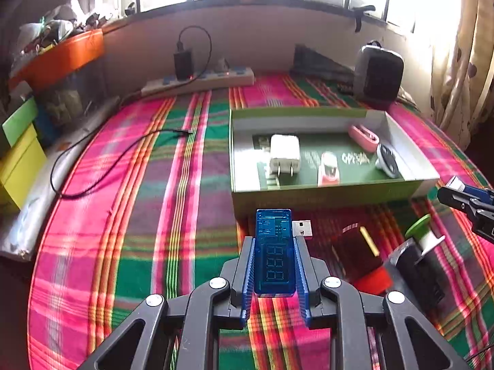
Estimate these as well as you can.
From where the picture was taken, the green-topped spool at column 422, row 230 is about 6.2in away.
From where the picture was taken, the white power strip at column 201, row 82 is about 15.4in away.
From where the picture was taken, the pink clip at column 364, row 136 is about 10.4in away.
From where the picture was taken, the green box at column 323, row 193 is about 7.0in away.
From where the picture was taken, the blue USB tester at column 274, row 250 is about 4.2in away.
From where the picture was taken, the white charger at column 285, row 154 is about 8.7in away.
